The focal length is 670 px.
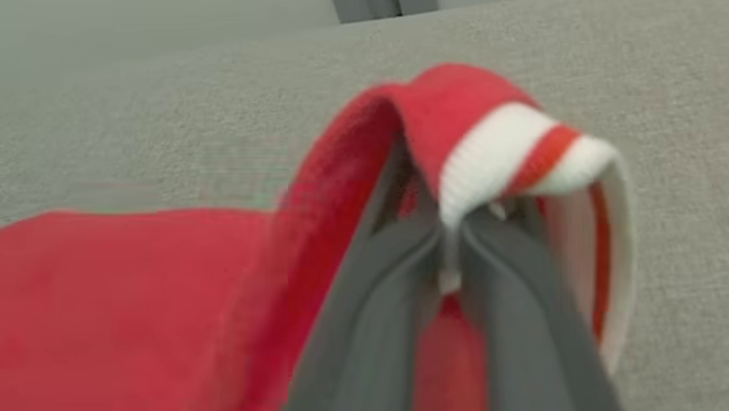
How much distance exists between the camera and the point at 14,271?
286mm

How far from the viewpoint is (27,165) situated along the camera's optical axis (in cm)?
37.9

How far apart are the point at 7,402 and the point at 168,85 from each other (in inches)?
8.18

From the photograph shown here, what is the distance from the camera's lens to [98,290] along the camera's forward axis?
26.2 centimetres

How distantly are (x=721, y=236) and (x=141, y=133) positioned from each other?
0.288 meters

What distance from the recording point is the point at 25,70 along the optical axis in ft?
2.689

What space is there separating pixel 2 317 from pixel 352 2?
49.7cm

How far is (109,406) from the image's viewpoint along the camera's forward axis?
0.229 metres

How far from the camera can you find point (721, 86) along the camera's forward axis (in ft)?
0.907

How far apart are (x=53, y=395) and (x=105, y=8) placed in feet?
1.945

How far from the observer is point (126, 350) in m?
0.240

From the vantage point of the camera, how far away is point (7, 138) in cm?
40.5

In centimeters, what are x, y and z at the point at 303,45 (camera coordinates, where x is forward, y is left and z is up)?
(39.4, 3.6, 9.5)

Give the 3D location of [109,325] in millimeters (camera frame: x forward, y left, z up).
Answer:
(249, 85, -39)

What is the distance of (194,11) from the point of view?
0.723 metres

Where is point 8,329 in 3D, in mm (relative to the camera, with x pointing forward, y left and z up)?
(263, 125, -42)
